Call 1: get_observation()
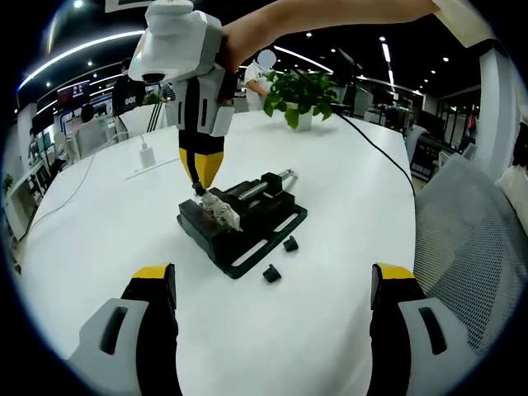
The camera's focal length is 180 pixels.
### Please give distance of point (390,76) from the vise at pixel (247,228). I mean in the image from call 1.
643 cm

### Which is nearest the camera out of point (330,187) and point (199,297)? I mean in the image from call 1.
point (199,297)

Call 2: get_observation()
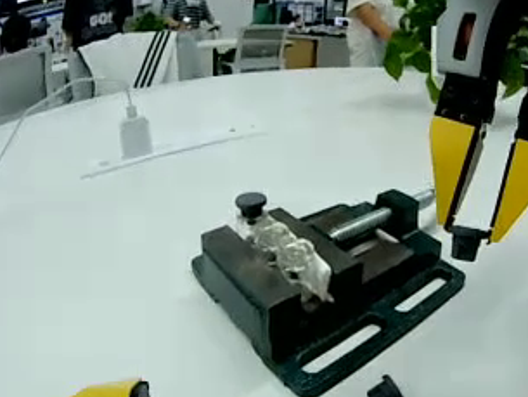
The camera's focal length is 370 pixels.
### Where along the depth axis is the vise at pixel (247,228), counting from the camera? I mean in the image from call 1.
20 cm

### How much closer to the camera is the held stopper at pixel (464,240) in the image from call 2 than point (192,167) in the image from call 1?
5 cm

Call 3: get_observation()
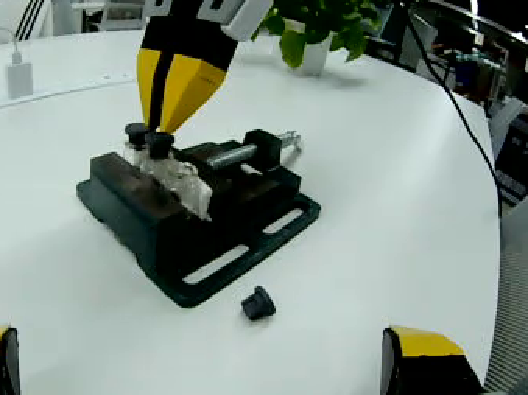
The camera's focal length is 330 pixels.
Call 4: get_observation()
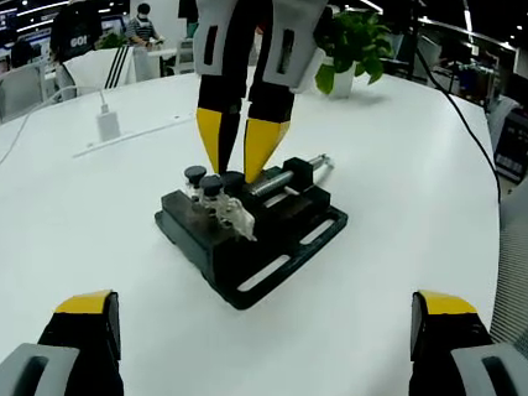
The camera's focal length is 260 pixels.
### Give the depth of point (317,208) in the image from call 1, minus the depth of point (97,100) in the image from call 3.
-12 cm

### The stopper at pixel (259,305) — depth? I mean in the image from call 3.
17 cm

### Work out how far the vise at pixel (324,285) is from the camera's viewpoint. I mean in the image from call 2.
19 cm

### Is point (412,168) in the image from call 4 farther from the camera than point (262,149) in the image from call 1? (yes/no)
no

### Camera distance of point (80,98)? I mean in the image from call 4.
77 cm

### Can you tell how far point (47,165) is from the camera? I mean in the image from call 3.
25 cm

